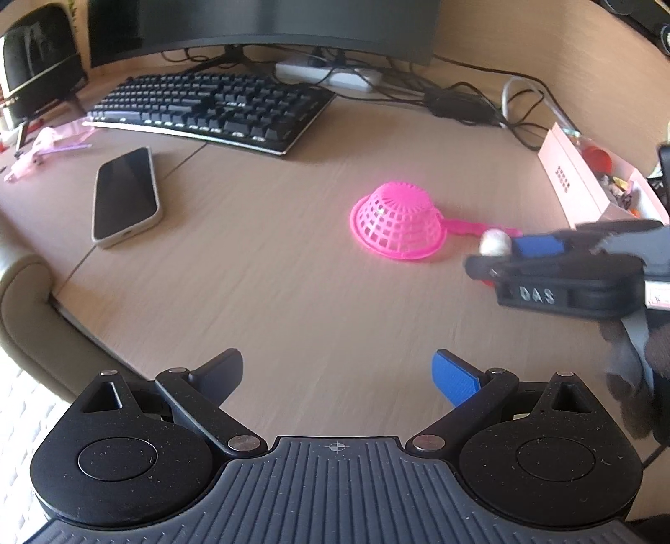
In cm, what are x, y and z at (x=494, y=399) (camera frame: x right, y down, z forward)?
(4.5, 3.5, 7.6)

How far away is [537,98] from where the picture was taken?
38.4 cm

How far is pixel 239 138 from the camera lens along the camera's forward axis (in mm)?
300

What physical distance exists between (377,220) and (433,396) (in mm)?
133

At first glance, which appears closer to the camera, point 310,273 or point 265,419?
point 265,419

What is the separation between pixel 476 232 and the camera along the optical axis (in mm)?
262

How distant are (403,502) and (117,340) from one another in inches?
8.41

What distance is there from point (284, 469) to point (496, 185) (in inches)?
14.10

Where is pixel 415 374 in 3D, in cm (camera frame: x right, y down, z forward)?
(5.0, 6.2, 18.7)

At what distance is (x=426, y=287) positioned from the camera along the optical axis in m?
0.23

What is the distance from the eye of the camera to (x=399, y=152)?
33.6cm

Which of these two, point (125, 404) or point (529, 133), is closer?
point (125, 404)

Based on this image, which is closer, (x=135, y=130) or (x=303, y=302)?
(x=303, y=302)

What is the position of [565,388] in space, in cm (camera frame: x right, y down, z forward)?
(7.1, 3.5, 7.3)

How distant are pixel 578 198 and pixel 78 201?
1.891 feet

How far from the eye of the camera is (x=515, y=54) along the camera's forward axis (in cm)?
35.1

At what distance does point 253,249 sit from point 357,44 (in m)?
0.31

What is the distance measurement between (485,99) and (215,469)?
20.19 inches

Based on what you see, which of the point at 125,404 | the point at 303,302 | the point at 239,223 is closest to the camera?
the point at 125,404

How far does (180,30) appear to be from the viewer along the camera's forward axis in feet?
1.17

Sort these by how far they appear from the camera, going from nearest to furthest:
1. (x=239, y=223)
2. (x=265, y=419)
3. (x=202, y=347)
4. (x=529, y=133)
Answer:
(x=265, y=419) < (x=202, y=347) < (x=239, y=223) < (x=529, y=133)

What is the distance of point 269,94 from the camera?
0.32 meters

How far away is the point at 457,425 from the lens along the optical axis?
0.07 meters
